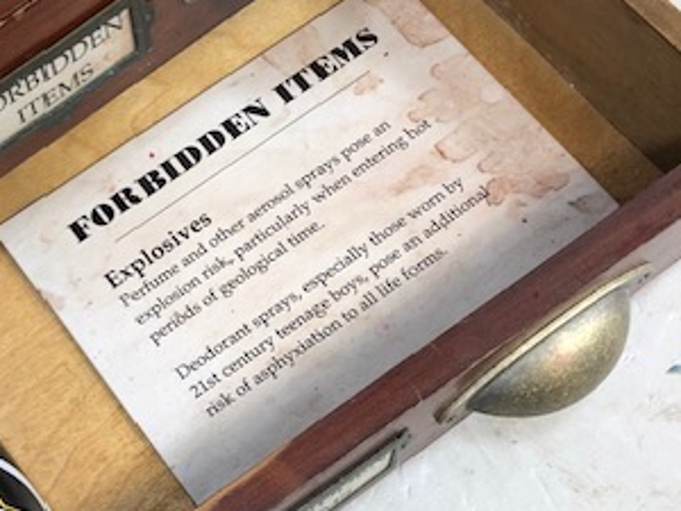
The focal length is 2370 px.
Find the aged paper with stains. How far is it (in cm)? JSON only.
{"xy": [298, 230], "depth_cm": 73.5}
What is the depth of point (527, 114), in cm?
74.5
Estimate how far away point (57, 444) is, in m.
0.709
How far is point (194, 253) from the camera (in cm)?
73.7
